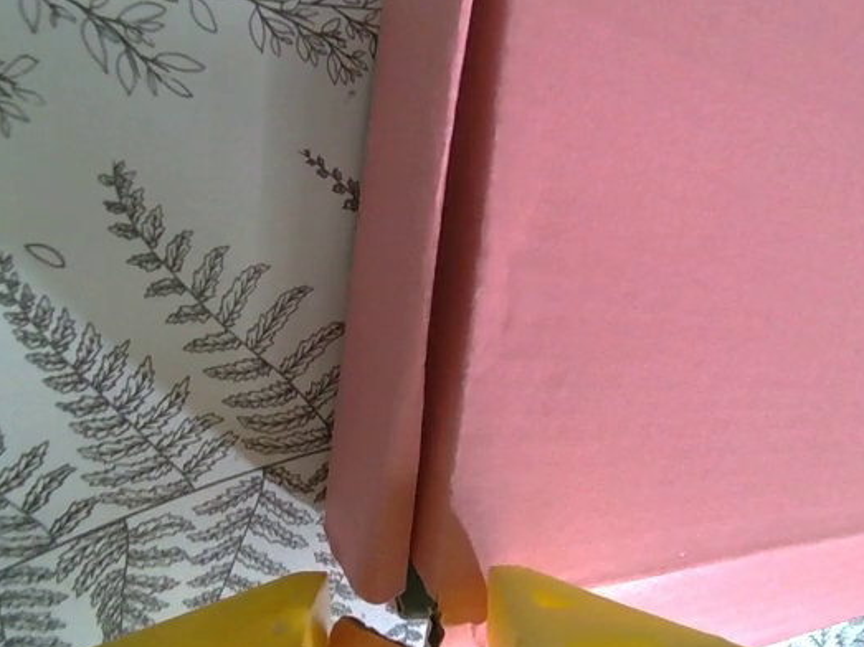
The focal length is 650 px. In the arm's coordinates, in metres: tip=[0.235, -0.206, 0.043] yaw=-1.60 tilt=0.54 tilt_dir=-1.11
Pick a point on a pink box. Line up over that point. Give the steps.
Pink box: pixel (633, 365)
Where the gripper would land: (378, 567)
Offset right in the image: about 0.052 m
Offset up in the image: about 0.028 m
Image right, in the arm's axes = (cos(yaw), sin(yaw)) = (cos(-1.60), sin(-1.60)) = (-0.029, -1.000)
Image up, in the arm's axes = (-sin(yaw), cos(yaw)) = (1.000, -0.029)
Move = offset right * image right + offset up * image up = 0.052 * (-0.029, -1.000) + 0.028 * (1.000, -0.029) = (0.026, -0.053) m
Goal = tip + move = (0.235, -0.206) + (0.026, -0.053) = (0.261, -0.259) m
Length of the move = sqrt(0.026^2 + (-0.053)^2) = 0.059 m
Lined up before moving (within 0.02 m)? 0.059 >= 0.02, so no
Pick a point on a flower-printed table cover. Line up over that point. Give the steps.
Flower-printed table cover: pixel (113, 154)
Where the gripper would land: (378, 567)
Offset right in the image: about -0.033 m
Offset up in the image: about 0.064 m
Image right, in the arm's axes = (cos(yaw), sin(yaw)) = (cos(-1.60), sin(-1.60)) = (-0.029, -1.000)
Image up, in the arm's axes = (-sin(yaw), cos(yaw)) = (1.000, -0.029)
Move = offset right * image right + offset up * image up = -0.033 * (-0.029, -1.000) + 0.064 * (1.000, -0.029) = (0.065, 0.031) m
Goal = tip + move = (0.235, -0.206) + (0.065, 0.031) = (0.300, -0.175) m
Length of the move = sqrt(0.065^2 + 0.031^2) = 0.072 m
Lined up before moving (within 0.02 m)? 0.072 >= 0.02, so no
